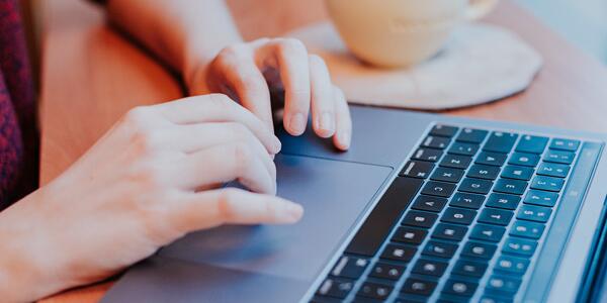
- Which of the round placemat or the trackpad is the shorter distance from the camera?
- The trackpad.
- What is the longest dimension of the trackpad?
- 171 mm.
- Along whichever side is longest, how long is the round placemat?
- 240 mm.
